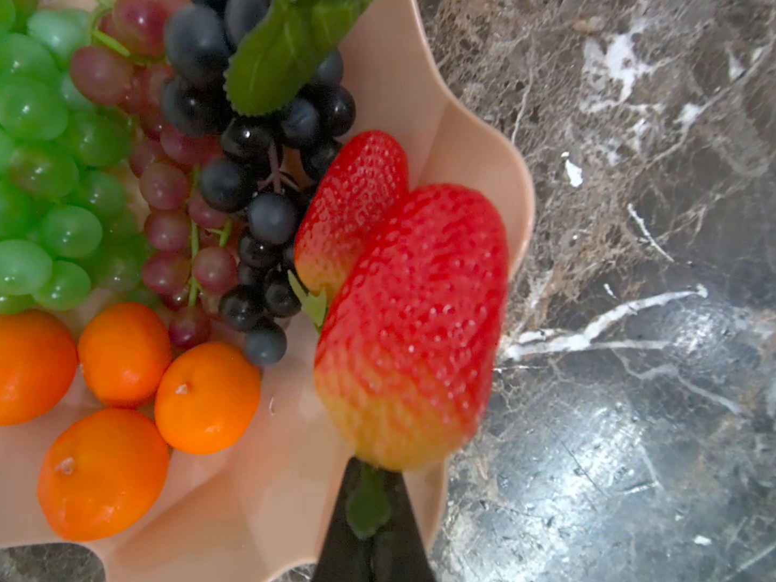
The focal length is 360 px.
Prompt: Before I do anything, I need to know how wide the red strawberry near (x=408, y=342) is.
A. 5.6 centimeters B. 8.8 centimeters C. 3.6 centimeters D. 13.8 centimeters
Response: C. 3.6 centimeters

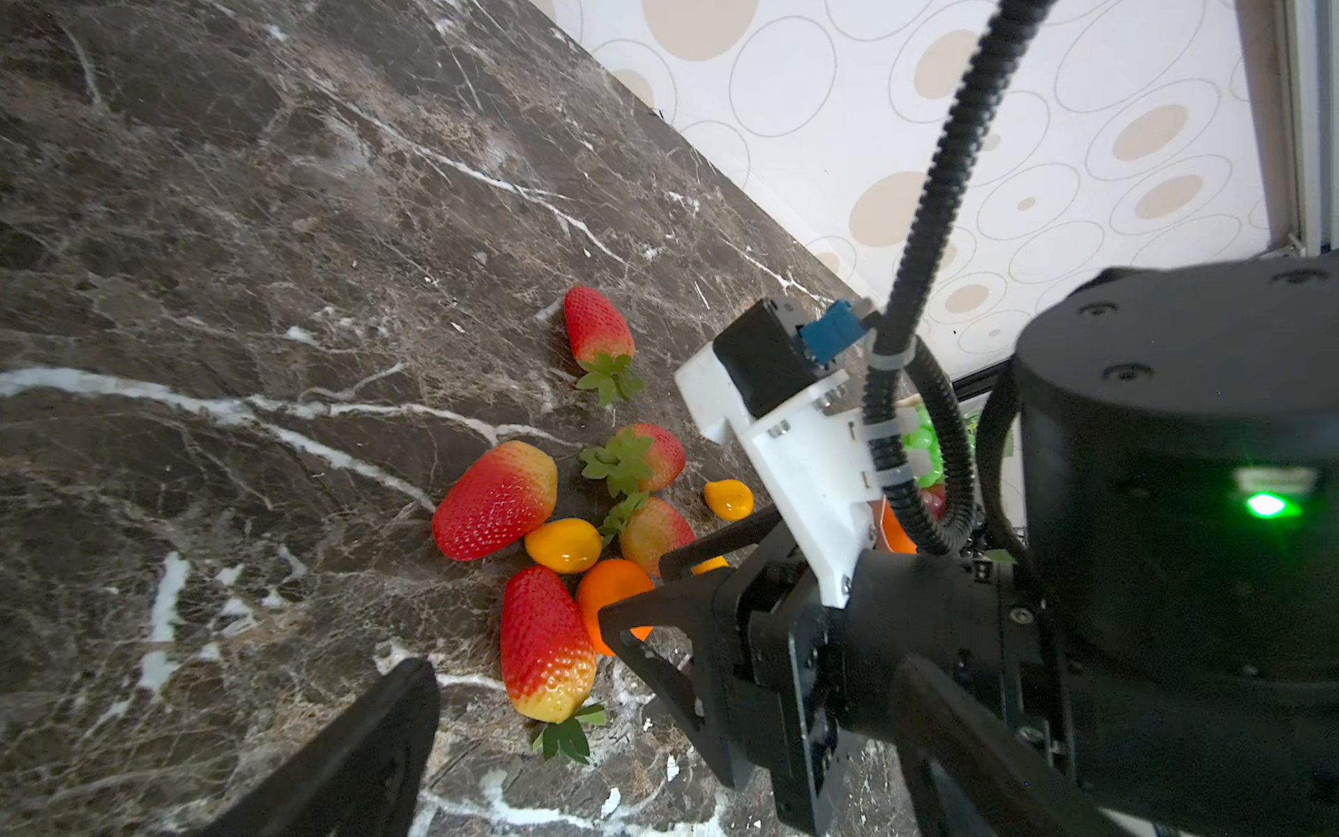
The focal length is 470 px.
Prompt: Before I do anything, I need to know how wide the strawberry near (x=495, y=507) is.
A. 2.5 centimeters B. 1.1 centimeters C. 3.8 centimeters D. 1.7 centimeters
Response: C. 3.8 centimeters

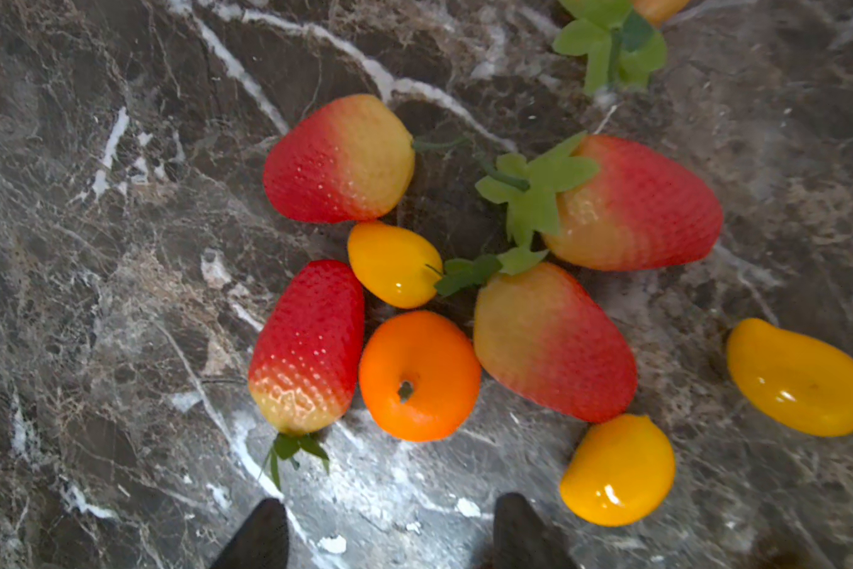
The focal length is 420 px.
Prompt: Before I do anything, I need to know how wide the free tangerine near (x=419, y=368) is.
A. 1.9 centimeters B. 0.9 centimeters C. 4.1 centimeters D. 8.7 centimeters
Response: C. 4.1 centimeters

